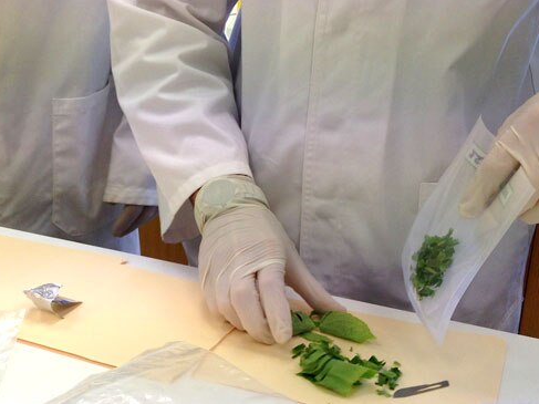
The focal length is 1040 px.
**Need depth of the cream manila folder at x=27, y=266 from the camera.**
87.7 cm.

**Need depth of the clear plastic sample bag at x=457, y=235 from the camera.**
73.2 cm.

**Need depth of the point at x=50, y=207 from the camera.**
110.8 cm.

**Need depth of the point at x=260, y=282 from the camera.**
76.9 cm.

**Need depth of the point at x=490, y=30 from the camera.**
83.8 cm.

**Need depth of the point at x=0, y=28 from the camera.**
103.9 cm.

